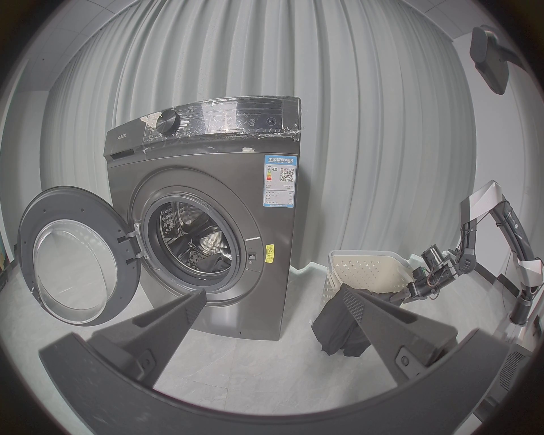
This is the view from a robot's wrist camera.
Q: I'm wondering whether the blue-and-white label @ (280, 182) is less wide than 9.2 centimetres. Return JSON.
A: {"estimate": true}
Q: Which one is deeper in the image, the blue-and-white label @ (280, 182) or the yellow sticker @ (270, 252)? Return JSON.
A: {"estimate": "yellow sticker"}
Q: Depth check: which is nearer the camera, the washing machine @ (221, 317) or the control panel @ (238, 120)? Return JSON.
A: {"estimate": "control panel"}
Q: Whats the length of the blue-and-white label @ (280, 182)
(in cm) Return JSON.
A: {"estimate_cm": 10.9}
